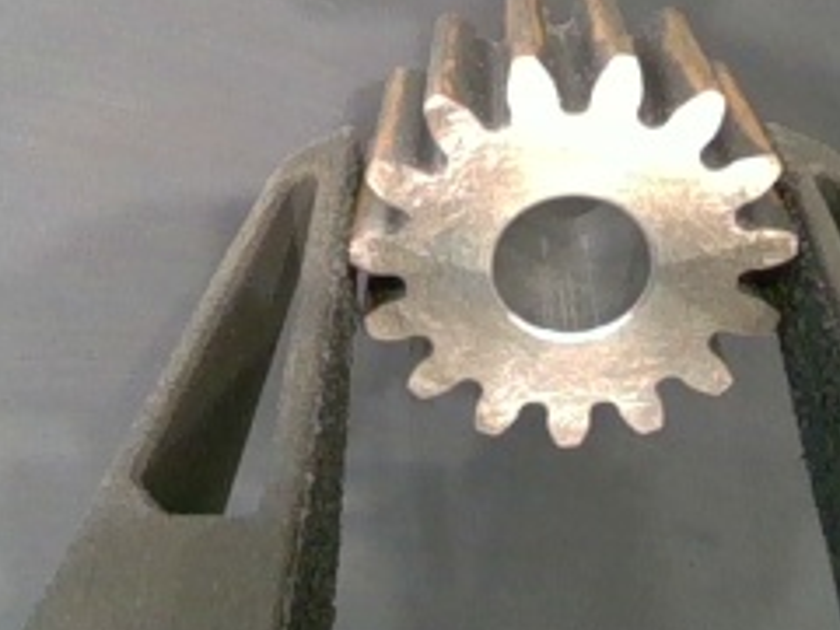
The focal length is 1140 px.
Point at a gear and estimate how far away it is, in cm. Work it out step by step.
Location: (561, 239)
Edges: (370, 171), (784, 259)
Size in the image = √((784 − 370)² + (259 − 171)²) = 423 px
True size ≈ 3.9 cm
Depth = focal length × true size ÷ size in the image = 1140 × 3.9 ÷ 423 = 10.5 cm
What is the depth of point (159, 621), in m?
0.069
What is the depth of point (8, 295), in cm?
19.1
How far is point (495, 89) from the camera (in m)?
0.108
